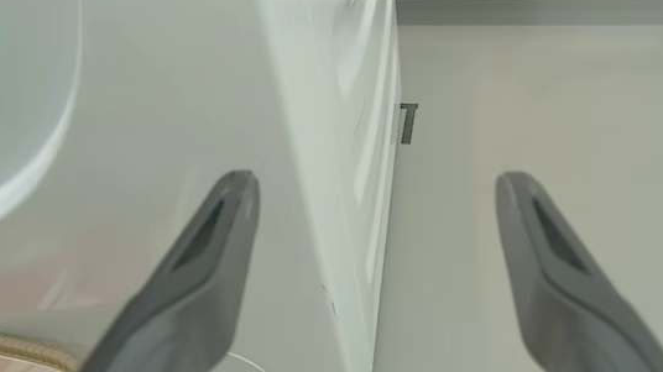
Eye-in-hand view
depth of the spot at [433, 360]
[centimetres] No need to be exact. Roughly 50 centimetres from the viewpoint.
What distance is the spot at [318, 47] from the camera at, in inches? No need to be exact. Close to 12 inches.
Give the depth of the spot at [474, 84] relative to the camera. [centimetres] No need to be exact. I'd say 78 centimetres.
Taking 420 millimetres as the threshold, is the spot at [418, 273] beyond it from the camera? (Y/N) Y.
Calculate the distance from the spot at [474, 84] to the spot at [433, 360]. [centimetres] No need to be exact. Just about 41 centimetres.
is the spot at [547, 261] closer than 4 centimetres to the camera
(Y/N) N.
